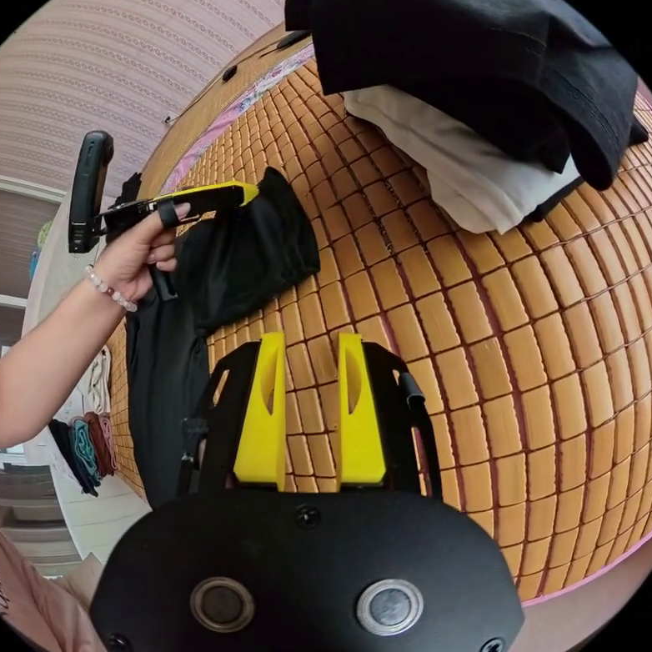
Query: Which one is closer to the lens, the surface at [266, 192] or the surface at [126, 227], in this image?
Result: Looks like the surface at [126, 227].
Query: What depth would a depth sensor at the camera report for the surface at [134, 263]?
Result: Looks like 185 mm.
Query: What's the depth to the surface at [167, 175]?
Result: It's about 645 mm away.
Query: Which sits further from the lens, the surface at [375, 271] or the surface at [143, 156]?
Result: That's the surface at [143, 156].
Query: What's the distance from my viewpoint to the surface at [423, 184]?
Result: Estimated at 175 mm.
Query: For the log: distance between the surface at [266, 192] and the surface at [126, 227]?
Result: approx 165 mm
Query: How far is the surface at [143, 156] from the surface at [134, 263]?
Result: About 1801 mm.
